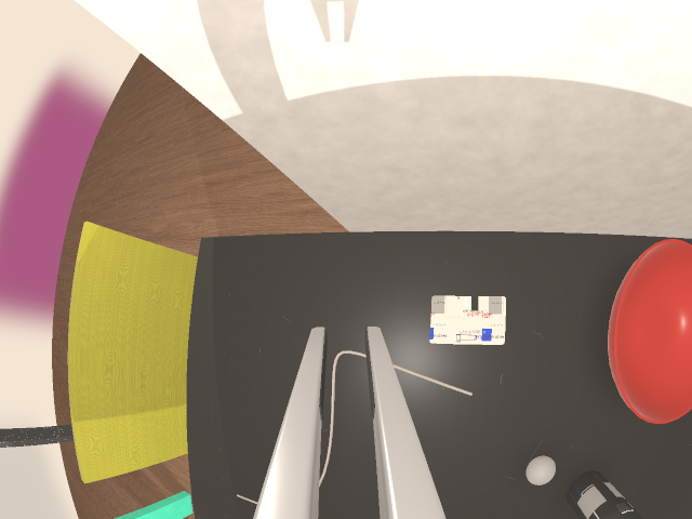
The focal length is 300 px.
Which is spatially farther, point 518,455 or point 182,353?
point 182,353

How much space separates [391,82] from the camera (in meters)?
0.394

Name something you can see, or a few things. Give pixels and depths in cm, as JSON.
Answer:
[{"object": "bowl", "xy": [654, 333], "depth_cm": 21.0}, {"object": "ball", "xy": [541, 470], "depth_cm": 20.9}, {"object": "card", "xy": [468, 320], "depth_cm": 30.4}]

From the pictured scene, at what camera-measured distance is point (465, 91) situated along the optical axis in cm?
38.5

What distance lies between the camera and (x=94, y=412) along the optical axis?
41.0 centimetres

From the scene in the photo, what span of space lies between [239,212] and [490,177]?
134.2 cm

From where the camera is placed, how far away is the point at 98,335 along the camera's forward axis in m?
0.456

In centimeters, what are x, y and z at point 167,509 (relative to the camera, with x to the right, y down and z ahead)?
(-110.8, 155.0, 111.9)

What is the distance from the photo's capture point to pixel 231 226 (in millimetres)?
1584

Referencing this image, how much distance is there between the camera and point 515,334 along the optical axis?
28.3 centimetres

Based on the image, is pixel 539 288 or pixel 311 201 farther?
pixel 311 201

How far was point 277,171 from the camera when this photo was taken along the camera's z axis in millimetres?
1554

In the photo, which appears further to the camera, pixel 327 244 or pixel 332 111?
pixel 332 111

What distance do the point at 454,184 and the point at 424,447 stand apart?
2.024 feet

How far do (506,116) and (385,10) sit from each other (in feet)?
0.930

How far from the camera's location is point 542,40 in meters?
0.248

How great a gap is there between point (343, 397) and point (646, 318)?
1.291ft

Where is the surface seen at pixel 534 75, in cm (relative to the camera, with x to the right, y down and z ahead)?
(27.6, -26.9, 31.1)
